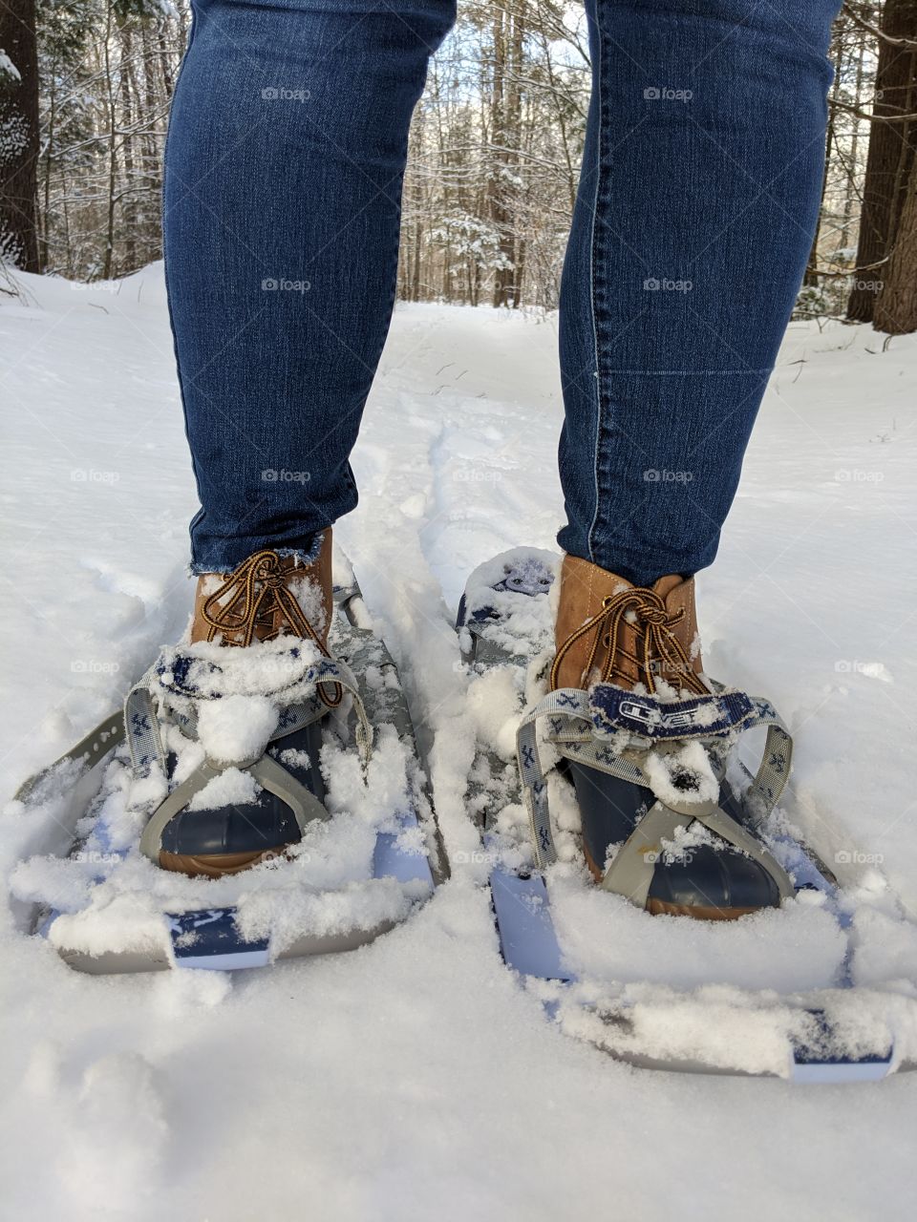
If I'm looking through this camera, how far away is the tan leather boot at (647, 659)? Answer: 545 mm
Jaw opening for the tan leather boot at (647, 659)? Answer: 90 mm
